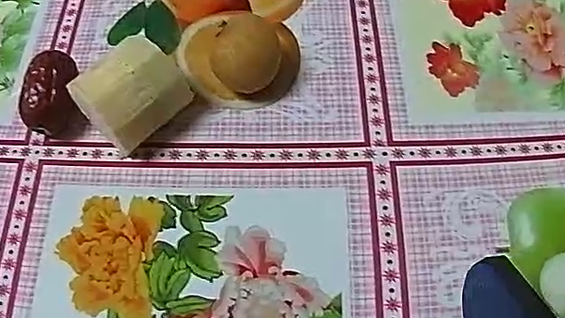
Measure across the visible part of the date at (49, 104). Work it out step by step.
Real size: about 3.1 cm
Opposite edges: (44, 51), (52, 136)
Size in pixels = sqrt((52 - 44)^2 + (136 - 51)^2) = 85 px
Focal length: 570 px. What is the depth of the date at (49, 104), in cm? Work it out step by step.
Depth = focal length * real size / size in pixels = 570 * 3.1 / 85 = 20.8 cm
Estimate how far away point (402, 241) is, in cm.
16.8
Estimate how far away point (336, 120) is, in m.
0.197
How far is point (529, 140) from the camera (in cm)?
18.4
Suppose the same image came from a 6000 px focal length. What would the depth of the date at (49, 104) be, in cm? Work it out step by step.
Depth = focal length * real size / size in pixels = 6000 * 3.1 / 85 = 218.8 cm
